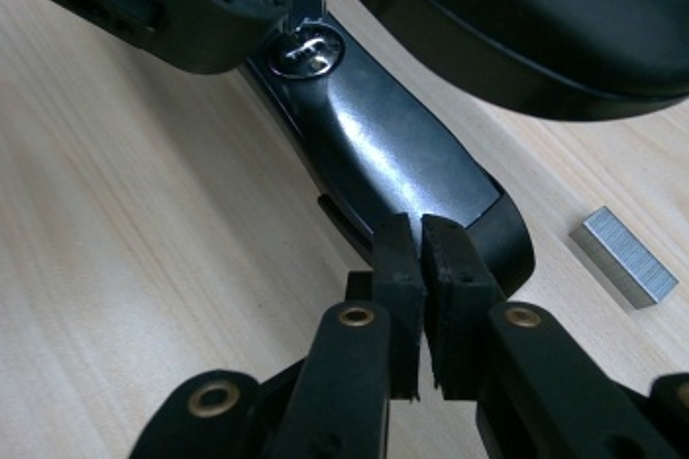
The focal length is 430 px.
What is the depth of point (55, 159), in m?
0.143
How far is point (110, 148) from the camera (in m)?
0.147
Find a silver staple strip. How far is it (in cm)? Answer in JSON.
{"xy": [623, 255], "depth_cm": 14.0}
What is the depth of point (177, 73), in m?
0.161
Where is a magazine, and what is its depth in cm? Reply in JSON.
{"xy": [395, 153], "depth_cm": 14.0}
